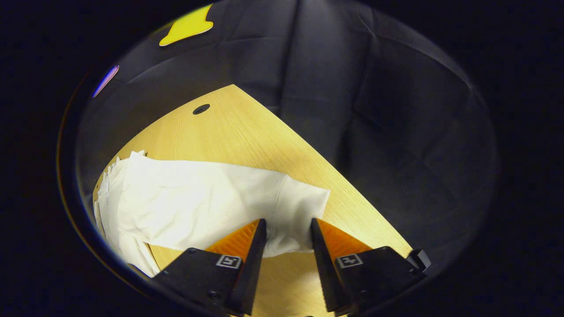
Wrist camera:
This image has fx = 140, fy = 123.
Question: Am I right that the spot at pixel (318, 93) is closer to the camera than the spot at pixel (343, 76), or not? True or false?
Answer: false

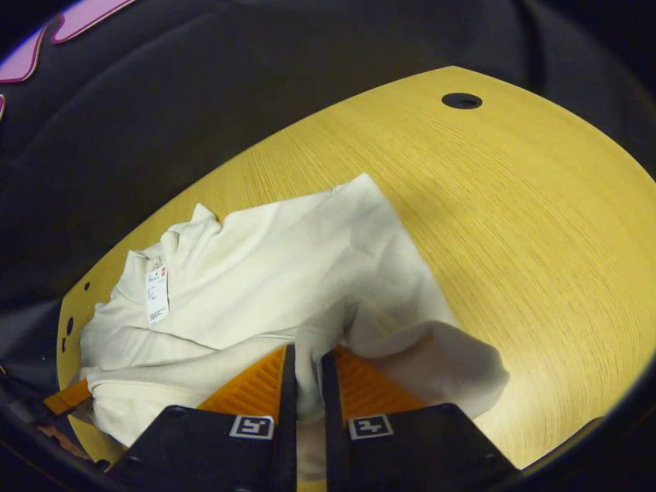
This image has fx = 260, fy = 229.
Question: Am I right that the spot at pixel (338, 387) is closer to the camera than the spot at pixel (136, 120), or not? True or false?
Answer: true

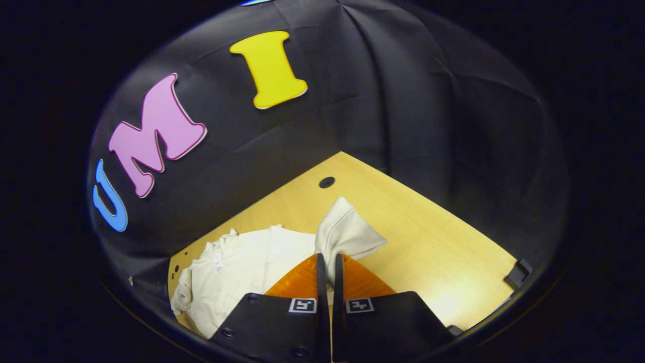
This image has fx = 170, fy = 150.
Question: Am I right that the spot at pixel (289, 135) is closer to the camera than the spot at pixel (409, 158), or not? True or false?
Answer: true

